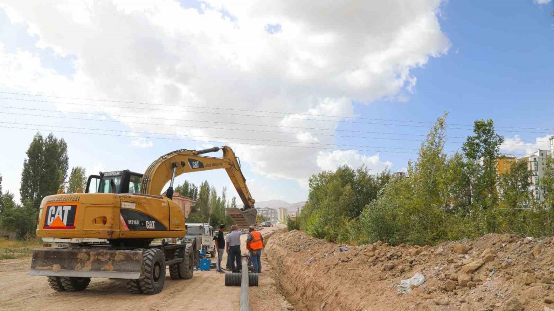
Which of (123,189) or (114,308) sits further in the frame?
(123,189)

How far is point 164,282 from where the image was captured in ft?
38.2

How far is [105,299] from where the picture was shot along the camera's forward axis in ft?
31.0

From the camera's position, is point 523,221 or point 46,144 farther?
point 46,144

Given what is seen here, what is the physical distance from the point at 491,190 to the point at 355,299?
278 inches

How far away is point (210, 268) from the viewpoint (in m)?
17.3

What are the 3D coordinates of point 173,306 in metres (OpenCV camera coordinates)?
(-2.34, 3.40, 8.94)

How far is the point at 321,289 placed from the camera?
13.0 m

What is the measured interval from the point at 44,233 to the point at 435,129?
15.1 meters

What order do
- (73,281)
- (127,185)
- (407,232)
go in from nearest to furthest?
(73,281), (127,185), (407,232)

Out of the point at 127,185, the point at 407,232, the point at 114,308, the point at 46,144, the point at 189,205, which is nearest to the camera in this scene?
the point at 114,308

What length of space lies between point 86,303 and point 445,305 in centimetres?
771

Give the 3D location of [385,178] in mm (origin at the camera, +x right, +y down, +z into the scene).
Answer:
(8298, 1772, 30328)

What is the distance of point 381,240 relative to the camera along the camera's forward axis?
51.8 feet

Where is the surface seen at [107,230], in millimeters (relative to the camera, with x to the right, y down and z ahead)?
(-4015, 1794, 9414)

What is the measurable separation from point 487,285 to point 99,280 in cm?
1116

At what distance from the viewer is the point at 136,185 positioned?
508 inches

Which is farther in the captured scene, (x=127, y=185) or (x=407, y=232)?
(x=407, y=232)

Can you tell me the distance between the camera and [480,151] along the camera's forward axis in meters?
14.3

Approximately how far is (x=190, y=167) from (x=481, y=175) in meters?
10.6

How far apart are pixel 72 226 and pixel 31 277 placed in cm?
536

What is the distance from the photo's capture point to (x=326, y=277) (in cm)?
1359

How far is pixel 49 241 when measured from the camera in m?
9.89
